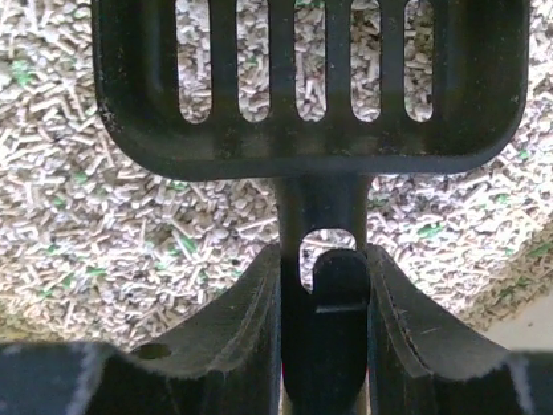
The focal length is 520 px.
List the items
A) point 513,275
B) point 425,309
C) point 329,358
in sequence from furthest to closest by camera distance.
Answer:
1. point 513,275
2. point 329,358
3. point 425,309

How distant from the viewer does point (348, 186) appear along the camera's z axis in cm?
13.3

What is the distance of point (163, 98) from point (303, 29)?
42 millimetres

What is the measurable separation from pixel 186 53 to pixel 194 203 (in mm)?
53

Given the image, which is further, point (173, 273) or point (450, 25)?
point (173, 273)

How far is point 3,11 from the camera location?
0.160m

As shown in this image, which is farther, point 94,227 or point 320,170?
point 94,227

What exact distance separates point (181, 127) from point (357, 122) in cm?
4.6

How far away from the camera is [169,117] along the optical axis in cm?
13.6

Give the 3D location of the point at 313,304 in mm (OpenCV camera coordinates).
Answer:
(9, 23, 124)

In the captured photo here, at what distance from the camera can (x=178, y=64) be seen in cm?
14.3

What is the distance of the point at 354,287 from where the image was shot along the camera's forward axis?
125 mm

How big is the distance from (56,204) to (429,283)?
5.18 inches

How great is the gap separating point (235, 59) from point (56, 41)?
5.9 cm

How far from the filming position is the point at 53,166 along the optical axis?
0.175 metres

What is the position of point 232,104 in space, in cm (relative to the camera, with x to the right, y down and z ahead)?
(-1.2, -2.8, 14.0)

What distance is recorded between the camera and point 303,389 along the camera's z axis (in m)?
0.124

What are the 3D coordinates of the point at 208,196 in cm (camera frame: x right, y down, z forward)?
(-2.3, -0.4, 17.7)

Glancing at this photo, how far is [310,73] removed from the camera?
145mm

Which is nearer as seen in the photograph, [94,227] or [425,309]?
[425,309]

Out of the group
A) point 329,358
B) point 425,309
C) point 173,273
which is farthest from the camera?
point 173,273

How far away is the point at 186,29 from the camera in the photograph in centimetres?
14.3
